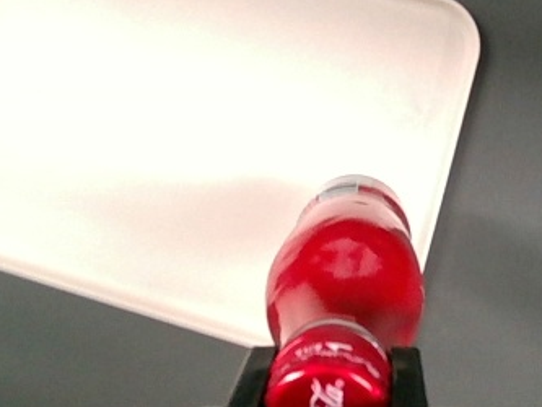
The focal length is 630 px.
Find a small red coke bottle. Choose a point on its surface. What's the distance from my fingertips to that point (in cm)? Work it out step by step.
Where the fingertips would meet: at (326, 382), depth ≈ 15.5 cm
Small red coke bottle: at (345, 280), depth ≈ 17.8 cm
Ahead = object depth - fingertip depth = 17.8 - 15.5 = 2.3 cm
Right of the fingertips ≈ 0.4 cm
Down from the fingertips ≈ -2.1 cm
Total distance = √(ahead² + right² + down²) = √(2.3² + 0.4² + (-2.1)²) = 3.1 cm
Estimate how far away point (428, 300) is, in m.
0.439
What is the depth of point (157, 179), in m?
0.458
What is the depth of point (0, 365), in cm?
48.7
